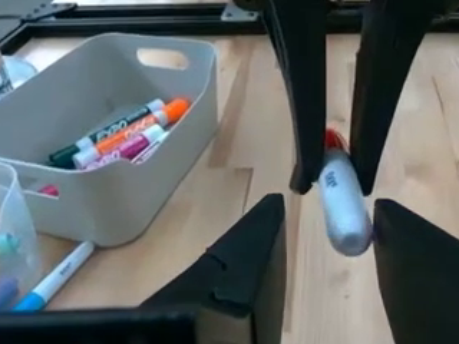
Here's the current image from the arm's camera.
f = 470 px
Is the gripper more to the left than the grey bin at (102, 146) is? No.
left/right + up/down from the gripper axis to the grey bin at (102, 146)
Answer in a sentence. The alignment correction needed for the grey bin at (102, 146) in gripper coordinates is 18.2 cm to the left and 9.6 cm down.
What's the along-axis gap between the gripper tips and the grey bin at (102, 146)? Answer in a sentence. Only counting the approach direction, the grey bin at (102, 146) is forward of the fingertip plane by 29.0 cm.
